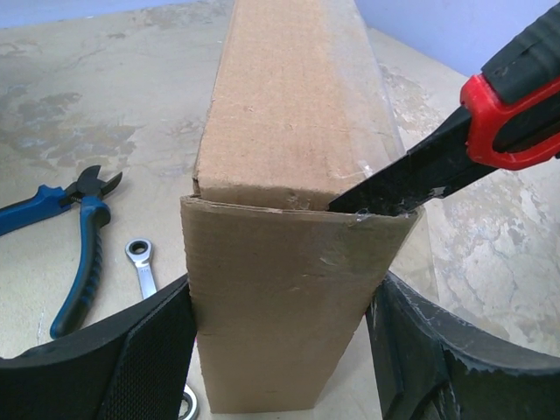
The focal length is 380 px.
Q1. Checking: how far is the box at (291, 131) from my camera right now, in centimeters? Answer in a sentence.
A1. Relative to the camera, the box at (291, 131) sits at a depth of 11.0 centimeters.

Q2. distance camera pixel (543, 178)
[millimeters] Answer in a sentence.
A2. From the viewpoint of this photo, pixel (543, 178) is 419 millimeters away.

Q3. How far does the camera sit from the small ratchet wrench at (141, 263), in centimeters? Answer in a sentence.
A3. The small ratchet wrench at (141, 263) appears at a camera distance of 28.3 centimeters.

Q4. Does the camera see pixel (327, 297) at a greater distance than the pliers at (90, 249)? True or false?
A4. False.

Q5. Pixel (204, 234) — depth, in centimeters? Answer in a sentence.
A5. Pixel (204, 234) has a depth from the camera of 10.0 centimeters.

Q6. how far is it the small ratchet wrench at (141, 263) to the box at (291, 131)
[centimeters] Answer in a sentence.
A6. The 3D distance between the small ratchet wrench at (141, 263) and the box at (291, 131) comes to 21.1 centimeters.

